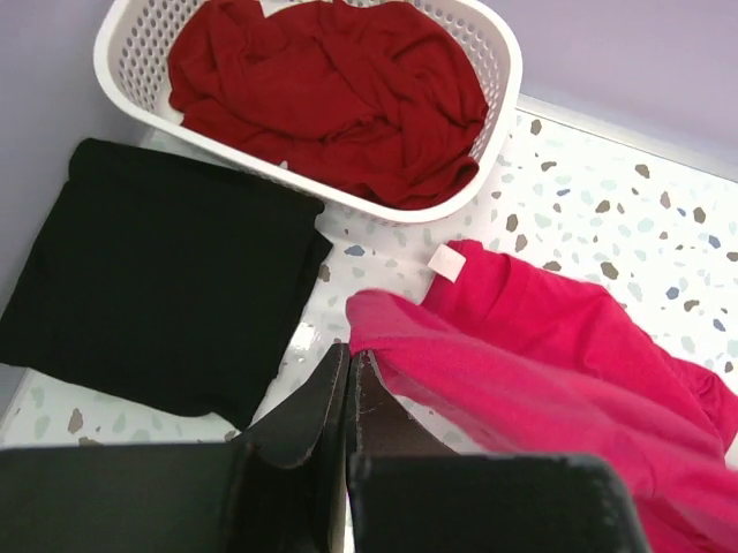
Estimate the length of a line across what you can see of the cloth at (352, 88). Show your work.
Actual size ≈ 31.3 cm
Opposite edges: (186, 25), (476, 135)
Size in the image = √((476 − 186)² + (135 − 25)²) = 310 px
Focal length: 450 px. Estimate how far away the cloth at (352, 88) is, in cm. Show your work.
Distance from the camera = focal length × actual size / size in the image = 450 × 31.3 / 310 = 45.4 cm
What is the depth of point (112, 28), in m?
0.382
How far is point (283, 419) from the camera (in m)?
0.085
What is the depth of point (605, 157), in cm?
49.5
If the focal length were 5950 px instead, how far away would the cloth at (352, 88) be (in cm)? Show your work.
Distance from the camera = focal length × actual size / size in the image = 5950 × 31.3 / 310 = 600.8 cm
